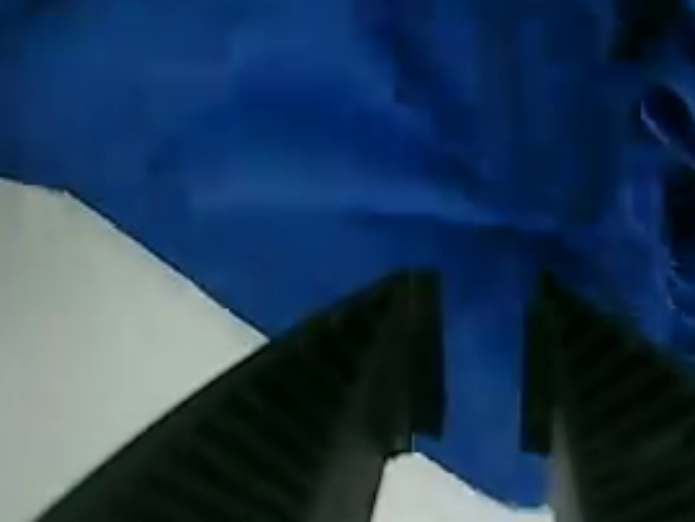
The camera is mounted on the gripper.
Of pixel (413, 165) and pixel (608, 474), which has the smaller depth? Pixel (608, 474)
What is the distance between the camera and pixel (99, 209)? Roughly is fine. Approx. 0.21 m
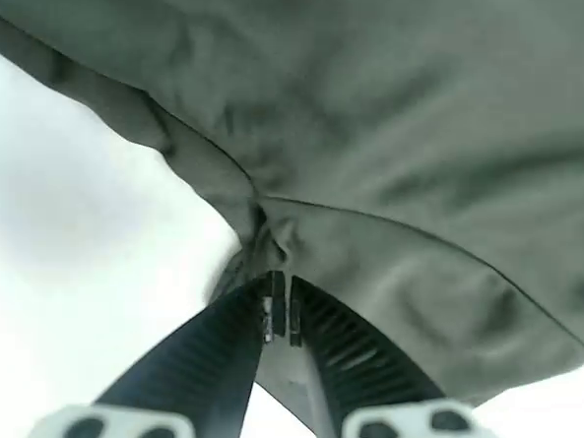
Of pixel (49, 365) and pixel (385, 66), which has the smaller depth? Pixel (385, 66)
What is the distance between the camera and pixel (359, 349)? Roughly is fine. Approx. 0.10 m
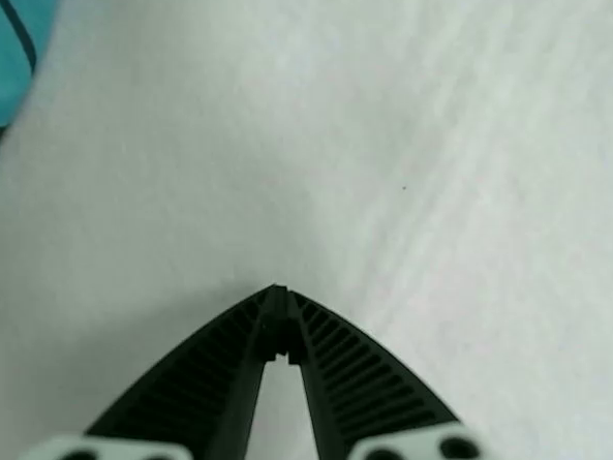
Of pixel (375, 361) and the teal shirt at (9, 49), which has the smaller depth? Pixel (375, 361)
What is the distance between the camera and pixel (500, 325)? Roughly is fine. Approx. 0.13 m
